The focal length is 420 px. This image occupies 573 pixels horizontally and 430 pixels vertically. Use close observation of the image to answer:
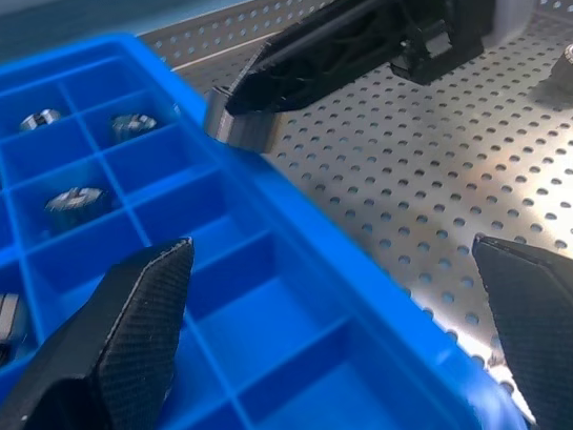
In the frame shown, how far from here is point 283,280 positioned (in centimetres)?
20.6

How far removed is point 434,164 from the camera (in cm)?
28.2

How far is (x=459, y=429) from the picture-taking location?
0.385 ft

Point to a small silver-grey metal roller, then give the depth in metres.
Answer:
(241, 125), 0.173 metres

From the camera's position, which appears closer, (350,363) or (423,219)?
(350,363)

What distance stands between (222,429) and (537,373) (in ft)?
0.352

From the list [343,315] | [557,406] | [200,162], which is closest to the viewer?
[557,406]

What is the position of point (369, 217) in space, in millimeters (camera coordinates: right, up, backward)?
(50, -1, -250)

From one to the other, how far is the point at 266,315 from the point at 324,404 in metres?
0.048

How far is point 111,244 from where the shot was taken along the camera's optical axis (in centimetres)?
20.8

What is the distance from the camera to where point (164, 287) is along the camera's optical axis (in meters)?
0.085

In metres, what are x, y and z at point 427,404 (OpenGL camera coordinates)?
(0.044, -0.059, -0.128)

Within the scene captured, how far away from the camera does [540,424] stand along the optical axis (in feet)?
0.252

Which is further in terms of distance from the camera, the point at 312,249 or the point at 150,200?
the point at 150,200

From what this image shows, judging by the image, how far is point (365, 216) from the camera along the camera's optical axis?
0.251 meters

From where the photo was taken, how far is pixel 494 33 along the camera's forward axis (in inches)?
5.99

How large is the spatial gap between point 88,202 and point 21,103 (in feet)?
0.400

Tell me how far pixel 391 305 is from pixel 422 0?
0.343ft
